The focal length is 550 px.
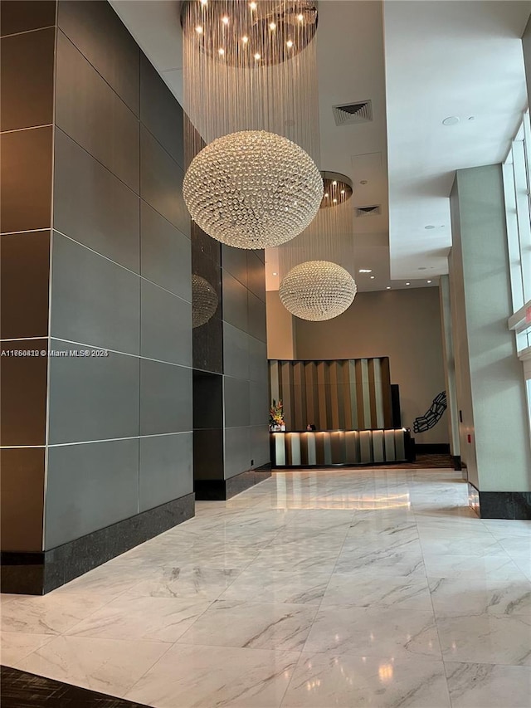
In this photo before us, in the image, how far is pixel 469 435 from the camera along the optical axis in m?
7.63

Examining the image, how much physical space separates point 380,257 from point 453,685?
43.2 feet

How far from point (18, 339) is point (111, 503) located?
1.78 metres

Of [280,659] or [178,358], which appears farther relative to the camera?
[178,358]

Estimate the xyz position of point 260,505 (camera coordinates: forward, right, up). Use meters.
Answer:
(8.09, -0.07, -2.24)

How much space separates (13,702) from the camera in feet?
8.00

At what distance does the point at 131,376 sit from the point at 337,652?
138 inches

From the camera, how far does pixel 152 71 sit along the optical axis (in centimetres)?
648

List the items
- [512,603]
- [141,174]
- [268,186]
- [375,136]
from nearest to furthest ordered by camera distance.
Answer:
[512,603] < [268,186] < [141,174] < [375,136]

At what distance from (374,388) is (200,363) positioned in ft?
28.3

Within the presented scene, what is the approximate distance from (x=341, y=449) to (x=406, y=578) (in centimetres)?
1060

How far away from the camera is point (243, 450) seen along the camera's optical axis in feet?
32.6

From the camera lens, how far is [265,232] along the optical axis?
16.2ft

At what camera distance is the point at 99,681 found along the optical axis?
262 centimetres

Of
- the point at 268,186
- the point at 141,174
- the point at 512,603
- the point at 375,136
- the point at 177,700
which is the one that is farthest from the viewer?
the point at 375,136

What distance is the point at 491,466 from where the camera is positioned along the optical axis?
6.77 metres

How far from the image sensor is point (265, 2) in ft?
16.4

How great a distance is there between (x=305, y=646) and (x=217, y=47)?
5.18 meters

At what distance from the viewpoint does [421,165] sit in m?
7.24

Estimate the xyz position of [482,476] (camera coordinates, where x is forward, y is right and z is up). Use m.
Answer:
(6.78, 2.69, -1.51)

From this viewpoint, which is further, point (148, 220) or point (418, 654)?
point (148, 220)

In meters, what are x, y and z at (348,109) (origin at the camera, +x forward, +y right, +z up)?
(7.61, 1.16, 3.39)

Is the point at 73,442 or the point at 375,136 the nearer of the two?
the point at 73,442
